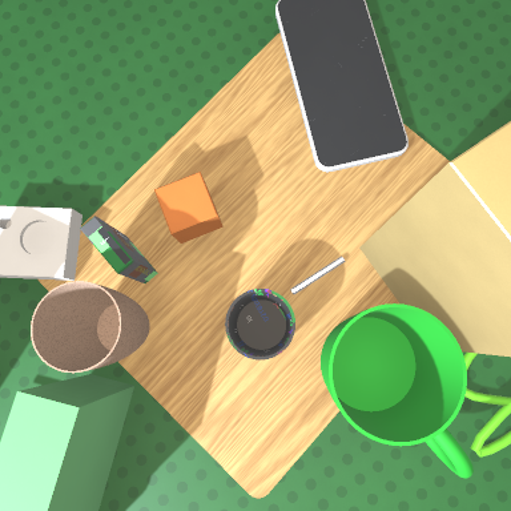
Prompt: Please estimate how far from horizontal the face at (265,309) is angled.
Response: roughly 1 deg

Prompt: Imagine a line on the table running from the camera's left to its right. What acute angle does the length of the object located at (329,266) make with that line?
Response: roughly 33 deg

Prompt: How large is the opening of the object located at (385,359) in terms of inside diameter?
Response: roughly 75 mm

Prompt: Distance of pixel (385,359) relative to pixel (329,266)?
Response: roughly 81 mm

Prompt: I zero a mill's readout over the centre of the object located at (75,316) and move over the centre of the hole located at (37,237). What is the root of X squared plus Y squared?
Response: roughly 91 mm

